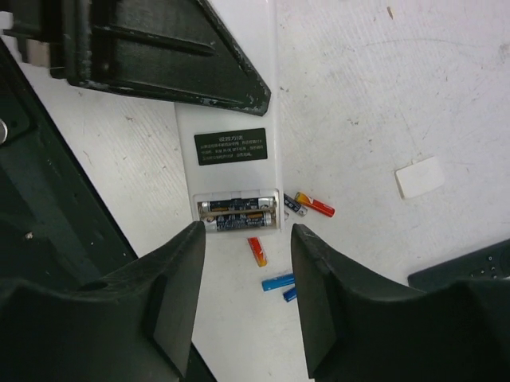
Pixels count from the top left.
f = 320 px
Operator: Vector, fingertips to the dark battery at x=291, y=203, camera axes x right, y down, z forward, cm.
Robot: [4.2, -0.5, 17.2]
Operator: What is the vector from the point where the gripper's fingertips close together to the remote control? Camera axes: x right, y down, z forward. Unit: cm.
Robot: [26.1, 6.2, 19.2]
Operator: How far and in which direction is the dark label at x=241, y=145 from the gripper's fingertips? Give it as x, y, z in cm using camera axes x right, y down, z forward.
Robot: [-0.3, -4.2, 1.4]
